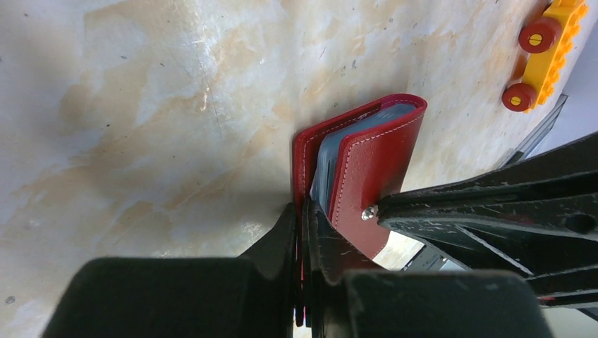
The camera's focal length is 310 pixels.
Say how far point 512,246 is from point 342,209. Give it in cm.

8.7 cm.

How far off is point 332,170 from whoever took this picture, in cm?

13.5 cm.

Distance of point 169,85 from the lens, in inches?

3.4 in.

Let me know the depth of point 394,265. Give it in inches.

12.6 in.

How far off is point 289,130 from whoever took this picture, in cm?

12.8 cm.

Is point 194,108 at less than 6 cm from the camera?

No.

